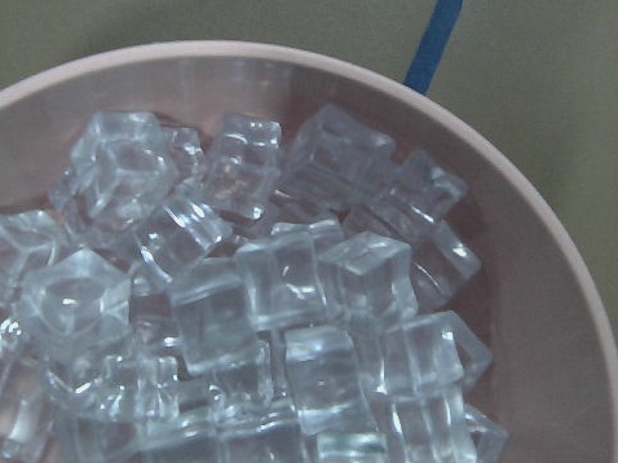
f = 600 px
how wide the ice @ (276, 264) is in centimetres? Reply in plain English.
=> roughly 2cm
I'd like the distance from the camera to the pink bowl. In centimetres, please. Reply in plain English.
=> The depth is 17cm.
